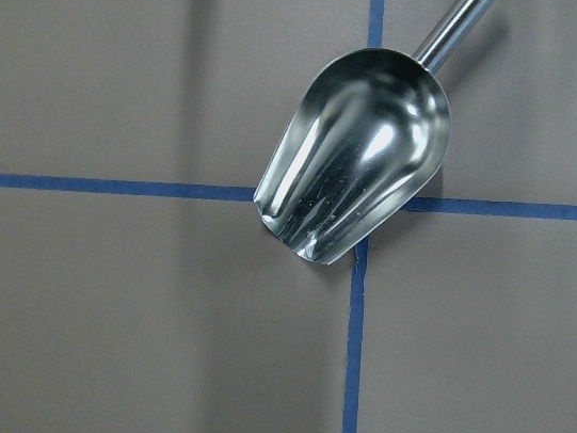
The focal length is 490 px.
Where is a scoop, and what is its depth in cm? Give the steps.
Pixel: (364, 142)
Edges: (334, 60), (450, 122)
Apparent size = sqrt((450 - 334)**2 + (122 - 60)**2) = 132 px
Physical size ~ 8.2 cm
Distance from the camera = focal length * physical size / apparent size = 490 * 8.2 / 132 = 30.4 cm
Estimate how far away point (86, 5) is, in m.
0.371
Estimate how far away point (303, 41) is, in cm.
35.7
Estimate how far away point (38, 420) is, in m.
0.350
